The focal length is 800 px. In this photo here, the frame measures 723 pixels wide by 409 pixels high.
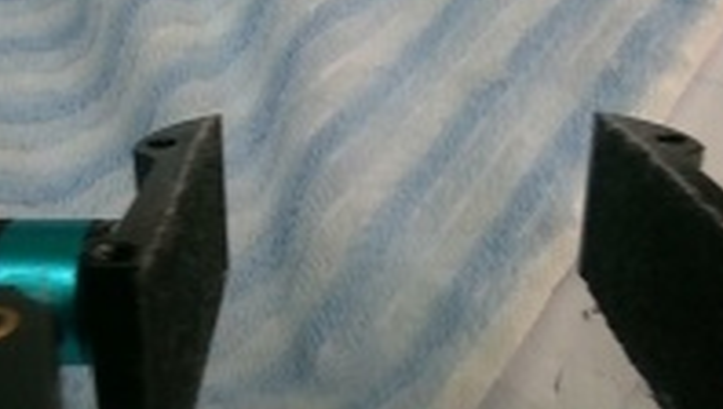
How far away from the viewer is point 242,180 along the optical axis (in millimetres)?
153

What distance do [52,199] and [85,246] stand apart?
0.080 metres

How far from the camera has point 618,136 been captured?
9.5 centimetres

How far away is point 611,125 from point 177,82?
0.099 metres

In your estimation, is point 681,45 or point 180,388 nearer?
point 180,388

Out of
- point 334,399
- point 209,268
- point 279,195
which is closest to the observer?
point 209,268

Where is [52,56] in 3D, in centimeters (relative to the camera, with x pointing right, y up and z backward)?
(-6.7, 3.2, -16.8)

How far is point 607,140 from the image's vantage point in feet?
0.318

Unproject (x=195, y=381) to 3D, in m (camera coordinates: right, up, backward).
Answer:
(-0.018, -0.019, -0.087)

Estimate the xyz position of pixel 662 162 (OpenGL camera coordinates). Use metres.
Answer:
(0.032, 0.005, -0.087)

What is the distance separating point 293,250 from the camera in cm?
14.5

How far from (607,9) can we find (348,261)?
89 millimetres

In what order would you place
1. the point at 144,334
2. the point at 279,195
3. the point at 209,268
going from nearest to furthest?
the point at 144,334, the point at 209,268, the point at 279,195

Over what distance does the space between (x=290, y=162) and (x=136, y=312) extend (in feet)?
0.285

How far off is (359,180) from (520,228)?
0.103 feet

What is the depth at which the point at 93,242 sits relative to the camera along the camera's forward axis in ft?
0.251

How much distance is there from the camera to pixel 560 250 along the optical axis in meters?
0.149

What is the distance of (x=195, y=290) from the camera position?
8.8cm

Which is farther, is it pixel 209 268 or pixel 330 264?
pixel 330 264

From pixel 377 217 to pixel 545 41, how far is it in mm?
59

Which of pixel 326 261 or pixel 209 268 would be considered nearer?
pixel 209 268

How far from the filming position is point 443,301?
0.465 ft

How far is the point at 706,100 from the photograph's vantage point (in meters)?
0.169
